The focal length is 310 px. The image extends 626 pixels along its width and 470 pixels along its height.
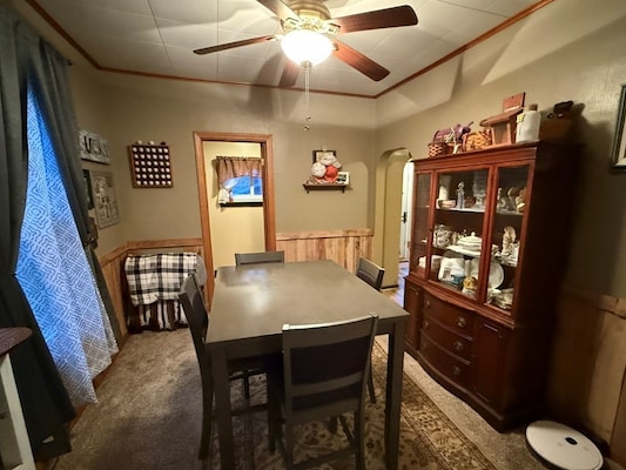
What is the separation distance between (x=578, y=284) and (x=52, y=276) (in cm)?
298

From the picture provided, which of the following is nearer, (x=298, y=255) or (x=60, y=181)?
(x=60, y=181)

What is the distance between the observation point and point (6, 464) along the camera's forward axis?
973 mm

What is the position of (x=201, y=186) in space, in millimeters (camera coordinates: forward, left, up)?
(3473, 1211, 519)

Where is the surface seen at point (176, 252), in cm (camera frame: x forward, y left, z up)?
(346, 149, -20)

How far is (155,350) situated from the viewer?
2.82 metres

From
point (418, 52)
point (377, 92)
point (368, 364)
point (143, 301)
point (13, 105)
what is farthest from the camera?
point (377, 92)

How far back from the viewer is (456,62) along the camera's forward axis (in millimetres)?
2531

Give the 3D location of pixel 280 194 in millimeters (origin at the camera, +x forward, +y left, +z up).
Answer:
(3736, 379, 470)

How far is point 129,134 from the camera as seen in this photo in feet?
10.7

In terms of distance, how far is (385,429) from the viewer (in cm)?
150

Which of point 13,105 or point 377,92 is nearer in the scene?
point 13,105

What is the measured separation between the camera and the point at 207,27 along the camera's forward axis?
225 centimetres

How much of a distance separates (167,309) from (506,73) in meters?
3.57

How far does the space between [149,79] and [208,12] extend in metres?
1.53

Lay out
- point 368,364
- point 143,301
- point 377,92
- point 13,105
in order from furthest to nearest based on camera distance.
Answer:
point 377,92, point 143,301, point 13,105, point 368,364

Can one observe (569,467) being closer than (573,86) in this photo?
Yes

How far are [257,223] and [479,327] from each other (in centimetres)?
368

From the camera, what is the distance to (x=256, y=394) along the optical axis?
85.5 inches

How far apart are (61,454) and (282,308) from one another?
1.47 metres

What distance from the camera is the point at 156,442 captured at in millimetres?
1752

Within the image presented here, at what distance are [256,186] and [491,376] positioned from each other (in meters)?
3.94

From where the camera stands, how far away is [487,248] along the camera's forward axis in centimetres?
188
